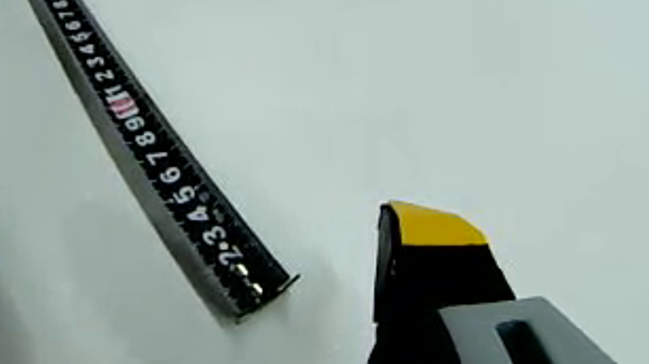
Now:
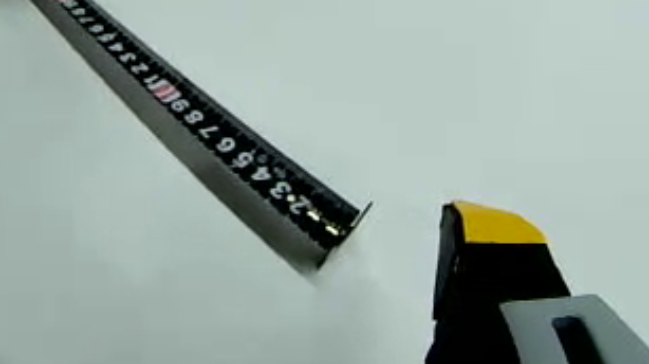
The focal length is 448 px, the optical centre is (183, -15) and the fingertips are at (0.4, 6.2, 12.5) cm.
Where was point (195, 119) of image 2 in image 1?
[146, 141]
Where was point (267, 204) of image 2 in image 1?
[194, 250]
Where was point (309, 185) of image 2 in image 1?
[245, 235]
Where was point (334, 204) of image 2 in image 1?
[265, 262]
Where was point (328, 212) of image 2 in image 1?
[258, 269]
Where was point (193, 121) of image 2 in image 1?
[143, 144]
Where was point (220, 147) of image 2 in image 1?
[164, 176]
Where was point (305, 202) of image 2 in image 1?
[237, 253]
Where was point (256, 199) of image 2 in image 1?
[185, 243]
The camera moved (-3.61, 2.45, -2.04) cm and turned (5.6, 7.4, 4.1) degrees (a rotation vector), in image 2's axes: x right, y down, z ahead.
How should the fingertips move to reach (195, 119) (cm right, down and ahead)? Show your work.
Match in image 1: (146, 141)
Lens distortion: small
Without the rotation = (146, 141) rotated by (-5.6, -7.4, -4.1) degrees = (98, 200)
Parallax in x = 98 - 195 = -97 px
Pixels from centre = 98 - 183 = -85 px
Depth = (focal length * move right - pixels from centre * move ahead) / parallax = (448 * (-3.61) - (-85) * (-2.04)) / (-97) = (-1617.28 - 173.4) / (-97) = -1790.68 / (-97) = 18.5 cm
Right of the camera ~ 0.5 cm
Down from the camera ~ 5.7 cm
Offset = (right, down, depth) - fingertips = (0.5, 5.7, 18.5) - (0.4, 6.2, 12.5) = (0.1, -0.5, 6.0) cm
Between the fingers? no
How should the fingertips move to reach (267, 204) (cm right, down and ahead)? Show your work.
Match in image 1: (194, 250)
Lens distortion: noticeable, but triangulation still works here
Without the rotation = (194, 250) rotated by (-5.6, -7.4, -4.1) degrees = (157, 314)
Parallax in x = 157 - 267 = -110 px
Pixels from centre = 157 - 183 = -26 px
Depth = (focal length * move right - pixels from centre * move ahead) / parallax = (448 * (-3.61) - (-26) * (-2.04)) / (-110) = (-1617.28 - 53.04) / (-110) = -1670.32 / (-110) = 15.2 cm
Right of the camera ~ 3.2 cm
Down from the camera ~ 8.2 cm
Offset = (right, down, depth) - fingertips = (3.2, 8.2, 15.2) - (0.4, 6.2, 12.5) = (2.8, 2.0, 2.7) cm
Between the fingers? no
